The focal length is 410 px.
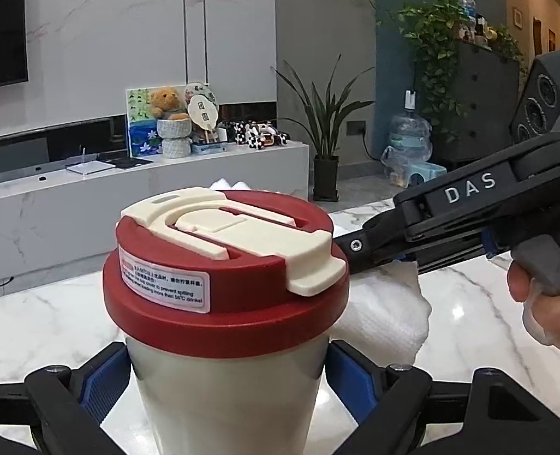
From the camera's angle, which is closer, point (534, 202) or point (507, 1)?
point (534, 202)

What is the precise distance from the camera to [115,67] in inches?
56.88

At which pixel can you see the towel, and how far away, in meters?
(387,318), 0.167 meters

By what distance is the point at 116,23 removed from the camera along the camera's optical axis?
1.383 meters

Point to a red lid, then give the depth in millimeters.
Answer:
(196, 286), 95 millimeters

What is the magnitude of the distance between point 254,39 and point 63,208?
1148mm

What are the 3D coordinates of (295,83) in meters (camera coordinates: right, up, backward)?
(0.087, 0.722, -1.962)

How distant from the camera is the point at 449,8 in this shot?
7.276 ft

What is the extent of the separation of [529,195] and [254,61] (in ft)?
6.052

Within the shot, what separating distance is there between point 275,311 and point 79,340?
12.66 inches

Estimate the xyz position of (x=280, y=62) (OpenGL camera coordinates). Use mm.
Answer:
(17, 807, -1888)

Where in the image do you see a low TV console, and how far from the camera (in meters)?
(38, 220), 1.217 meters

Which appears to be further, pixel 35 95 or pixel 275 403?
pixel 35 95

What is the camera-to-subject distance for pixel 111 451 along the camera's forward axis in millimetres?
59

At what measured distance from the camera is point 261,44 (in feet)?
5.901

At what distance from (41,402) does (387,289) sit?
140 mm

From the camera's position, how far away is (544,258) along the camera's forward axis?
0.165m

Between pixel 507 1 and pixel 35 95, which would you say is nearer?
pixel 35 95

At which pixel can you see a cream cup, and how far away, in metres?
[229,389], 0.104 metres

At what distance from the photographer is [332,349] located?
126 millimetres

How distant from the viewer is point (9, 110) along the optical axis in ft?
4.056
